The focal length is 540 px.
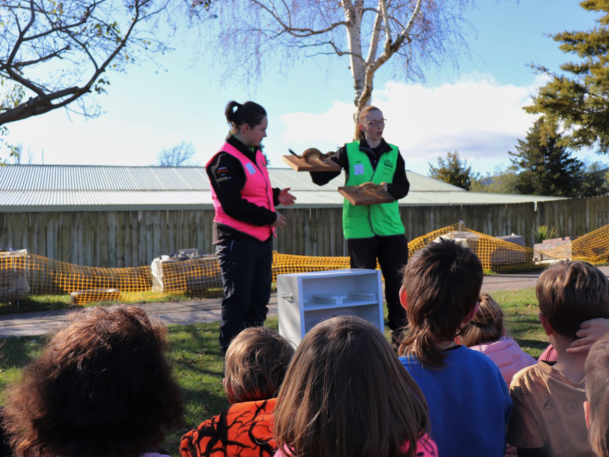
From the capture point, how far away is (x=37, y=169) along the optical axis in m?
20.5

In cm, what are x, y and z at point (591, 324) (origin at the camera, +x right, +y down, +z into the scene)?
(93, 31, 171)

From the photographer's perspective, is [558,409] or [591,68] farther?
[591,68]

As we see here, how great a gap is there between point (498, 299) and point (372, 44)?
4.57 meters

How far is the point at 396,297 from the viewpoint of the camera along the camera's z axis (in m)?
4.38

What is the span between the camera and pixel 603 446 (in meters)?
1.12

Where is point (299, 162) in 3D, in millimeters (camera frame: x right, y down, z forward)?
(-41, -546, 4433)

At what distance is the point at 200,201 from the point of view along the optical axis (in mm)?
15941

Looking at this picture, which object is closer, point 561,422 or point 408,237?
point 561,422

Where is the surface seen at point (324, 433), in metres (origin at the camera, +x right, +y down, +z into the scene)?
(0.05, 0.46, 1.19)

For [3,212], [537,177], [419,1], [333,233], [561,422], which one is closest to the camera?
[561,422]

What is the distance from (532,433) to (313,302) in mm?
2517

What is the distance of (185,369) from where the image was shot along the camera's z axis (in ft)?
14.6

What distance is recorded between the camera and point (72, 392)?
1.24 meters

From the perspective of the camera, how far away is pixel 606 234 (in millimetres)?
13582

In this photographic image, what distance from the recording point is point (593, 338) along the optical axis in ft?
5.54

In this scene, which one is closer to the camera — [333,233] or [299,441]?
[299,441]

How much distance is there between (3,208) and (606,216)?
1924 centimetres

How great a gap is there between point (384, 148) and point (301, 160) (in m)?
0.78

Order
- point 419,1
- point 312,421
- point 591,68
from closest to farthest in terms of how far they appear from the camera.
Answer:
1. point 312,421
2. point 419,1
3. point 591,68

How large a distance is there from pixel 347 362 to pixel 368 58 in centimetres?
828

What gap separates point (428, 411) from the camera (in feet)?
5.09

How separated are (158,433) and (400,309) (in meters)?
3.22
